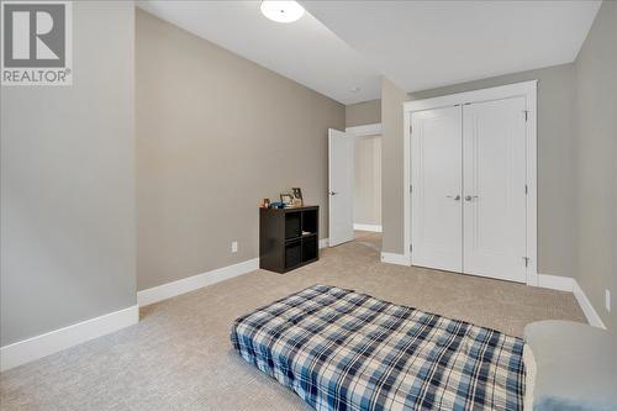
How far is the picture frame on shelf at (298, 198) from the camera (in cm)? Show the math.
Edges: (295, 187), (299, 207)
Physical size: about 31.7 cm
Apparent size = sqrt((299 - 295)^2 + (207 - 187)^2) = 20 px
Focal length: about 290 px
Depth = focal length * physical size / apparent size = 290 * 31.7 / 20 = 459.6 cm
